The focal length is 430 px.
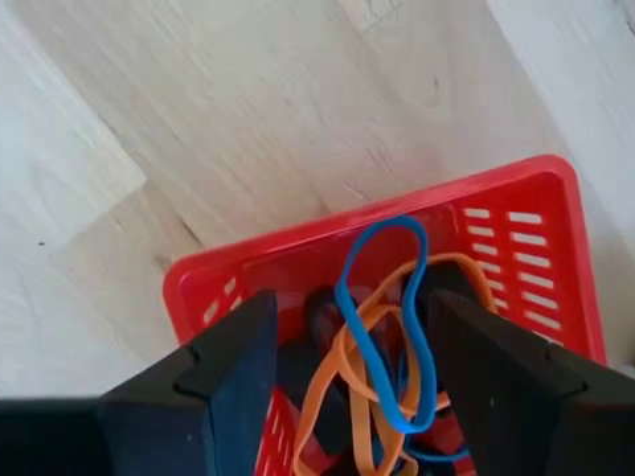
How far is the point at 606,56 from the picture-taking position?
168 millimetres

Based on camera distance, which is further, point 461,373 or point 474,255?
point 474,255

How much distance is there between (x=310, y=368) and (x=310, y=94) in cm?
9.8

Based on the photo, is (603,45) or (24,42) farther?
(603,45)

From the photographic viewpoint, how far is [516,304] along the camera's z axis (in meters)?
0.151

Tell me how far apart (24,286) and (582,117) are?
0.742 ft

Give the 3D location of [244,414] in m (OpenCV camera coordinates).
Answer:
(-0.013, 0.031, 0.075)

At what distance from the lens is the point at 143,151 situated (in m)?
0.156

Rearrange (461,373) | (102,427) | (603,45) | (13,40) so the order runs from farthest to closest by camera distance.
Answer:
(603,45) > (13,40) > (461,373) > (102,427)

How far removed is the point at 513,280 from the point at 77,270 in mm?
158

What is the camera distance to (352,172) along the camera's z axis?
165 millimetres

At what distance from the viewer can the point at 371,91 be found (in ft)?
0.527

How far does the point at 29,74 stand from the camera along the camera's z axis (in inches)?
5.81

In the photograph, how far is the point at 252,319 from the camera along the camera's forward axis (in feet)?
0.283

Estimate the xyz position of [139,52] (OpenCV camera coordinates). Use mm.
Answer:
(-62, -65, 150)

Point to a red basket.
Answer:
[478,192]

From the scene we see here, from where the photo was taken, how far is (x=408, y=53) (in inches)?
6.29

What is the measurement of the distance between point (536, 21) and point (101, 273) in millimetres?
191
